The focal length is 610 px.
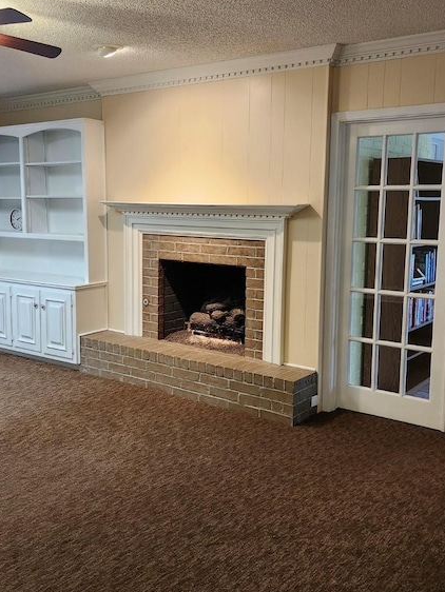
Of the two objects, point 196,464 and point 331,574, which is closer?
point 331,574

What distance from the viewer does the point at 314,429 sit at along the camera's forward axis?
4.08 meters

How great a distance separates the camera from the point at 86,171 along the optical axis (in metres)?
5.22

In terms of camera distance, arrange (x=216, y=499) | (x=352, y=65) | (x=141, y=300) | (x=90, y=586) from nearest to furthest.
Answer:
(x=90, y=586) < (x=216, y=499) < (x=352, y=65) < (x=141, y=300)

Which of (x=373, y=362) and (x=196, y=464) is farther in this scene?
(x=373, y=362)

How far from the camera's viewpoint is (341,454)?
3.69m

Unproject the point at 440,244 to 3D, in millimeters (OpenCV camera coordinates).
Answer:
(1365, -326, 3941)

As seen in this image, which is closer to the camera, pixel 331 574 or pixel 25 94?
pixel 331 574

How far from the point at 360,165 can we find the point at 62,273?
3.14 meters

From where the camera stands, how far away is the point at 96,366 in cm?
513

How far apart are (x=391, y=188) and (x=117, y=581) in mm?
2889

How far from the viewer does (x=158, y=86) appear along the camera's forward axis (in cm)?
489

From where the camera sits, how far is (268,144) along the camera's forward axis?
4408mm

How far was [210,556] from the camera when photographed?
104 inches

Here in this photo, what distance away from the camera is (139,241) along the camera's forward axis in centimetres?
516

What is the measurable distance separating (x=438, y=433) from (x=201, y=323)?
2.05 metres

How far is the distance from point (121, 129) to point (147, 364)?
6.68 feet

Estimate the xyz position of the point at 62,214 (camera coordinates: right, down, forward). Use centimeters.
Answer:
(-156, -80, 584)

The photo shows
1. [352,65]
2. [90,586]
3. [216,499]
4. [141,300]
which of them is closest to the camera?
[90,586]

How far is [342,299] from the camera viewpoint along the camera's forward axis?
435 centimetres

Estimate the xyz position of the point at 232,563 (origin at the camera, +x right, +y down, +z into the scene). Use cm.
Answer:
(4, 111, 260)

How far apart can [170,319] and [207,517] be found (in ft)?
8.19

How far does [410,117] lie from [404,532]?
247 cm
